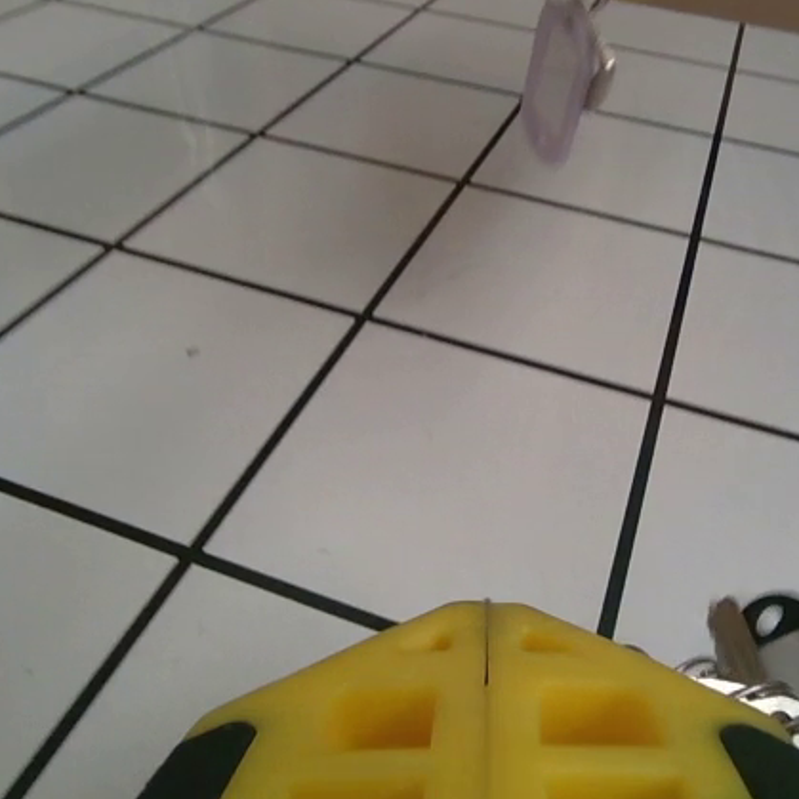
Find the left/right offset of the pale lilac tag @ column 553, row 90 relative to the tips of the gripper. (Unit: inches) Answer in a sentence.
Compared with the fingertips, the pale lilac tag @ column 553, row 90 sits off to the side by 0.6 inches right.

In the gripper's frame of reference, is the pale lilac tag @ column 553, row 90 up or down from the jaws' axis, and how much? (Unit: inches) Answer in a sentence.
The up/down move of the end effector in its own frame that lines it up with the pale lilac tag @ column 553, row 90 is 2.0 inches up.

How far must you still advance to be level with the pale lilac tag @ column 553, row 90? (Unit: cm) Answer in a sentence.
Moving straight along its axis, the tool tip reaches the level of the pale lilac tag @ column 553, row 90 after 12.4 centimetres.

